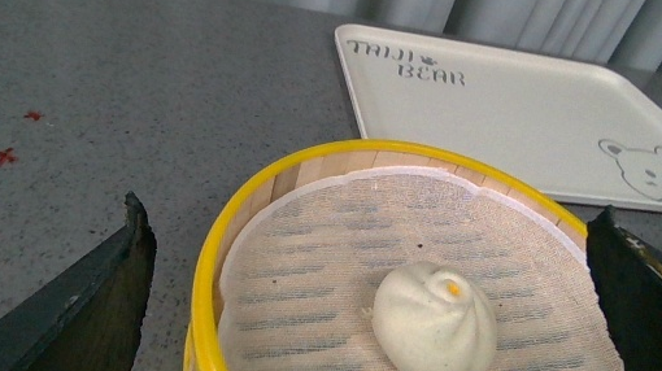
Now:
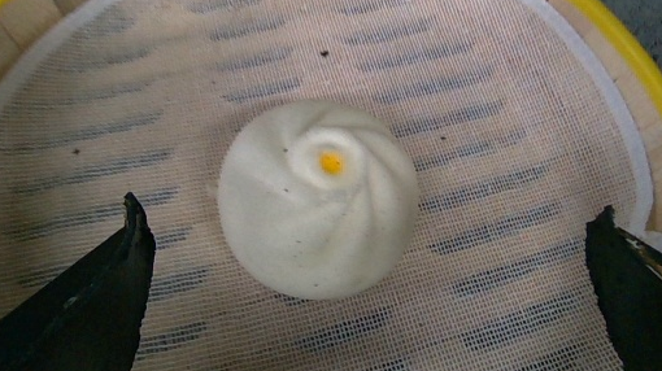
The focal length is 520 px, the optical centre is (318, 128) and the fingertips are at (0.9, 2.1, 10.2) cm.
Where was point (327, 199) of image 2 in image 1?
[454, 308]
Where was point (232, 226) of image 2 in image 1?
[386, 331]
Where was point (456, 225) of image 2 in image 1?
[517, 359]
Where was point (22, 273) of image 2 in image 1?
[247, 348]
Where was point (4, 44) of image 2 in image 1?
[246, 211]
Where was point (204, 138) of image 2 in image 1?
[352, 284]
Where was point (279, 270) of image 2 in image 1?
[424, 351]
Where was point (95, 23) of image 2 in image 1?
[284, 208]
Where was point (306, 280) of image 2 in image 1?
[441, 360]
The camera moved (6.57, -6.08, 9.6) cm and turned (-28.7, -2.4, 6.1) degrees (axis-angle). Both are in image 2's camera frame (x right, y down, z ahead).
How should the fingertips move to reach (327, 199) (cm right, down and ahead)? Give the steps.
In image 1: (454, 308)
Lens distortion: small
Without the rotation = (454, 308) rotated by (28.7, 2.4, -6.1) degrees = (477, 25)
Disparity in y = 25 - 199 = -174 px
Pixels from centre = 25 - 128 = -103 px
Depth = (focal length * move down - pixels from centre * move ahead) / disparity = (520 * (-6.08) - (-103) * 9.6) / (-174) = (-3161.6 - (-988.8)) / (-174) = -2172.8 / (-174) = 12.5 cm
Right of the camera = (x - centre x) * depth / focal length = (327 - 318) * 12.5 / 520 = 0.2 cm
Down from the camera = (y - centre y) * depth / focal length = (199 - 128) * 12.5 / 520 = 1.7 cm
From the fingertips = (right, down, depth) - fingertips = (0.2, 1.7, 12.5) - (0.9, 2.1, 10.2) = (-0.7, -0.4, 2.3) cm
Would closing now pinch that exact spot? no
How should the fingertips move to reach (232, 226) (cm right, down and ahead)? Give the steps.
In image 1: (386, 331)
Lens distortion: small
Without the rotation = (386, 331) rotated by (28.7, 2.4, -6.1) degrees = (411, 53)
Disparity in x = 411 - 232 = 179 px
Pixels from centre = 411 - 318 = 93 px
Depth = (focal length * move right - pixels from centre * move ahead) / disparity = (520 * 6.57 - 93 * 9.6) / 179 = (3416.4 - 892.8) / 179 = 2523.6 / 179 = 14.1 cm
Right of the camera = (x - centre x) * depth / focal length = (232 - 318) * 14.1 / 520 = -2.3 cm
Down from the camera = (y - centre y) * depth / focal length = (226 - 128) * 14.1 / 520 = 2.7 cm
From the fingertips = (right, down, depth) - fingertips = (-2.3, 2.7, 14.1) - (0.9, 2.1, 10.2) = (-3.2, 0.6, 3.9) cm
Would closing now pinch that exact spot? no
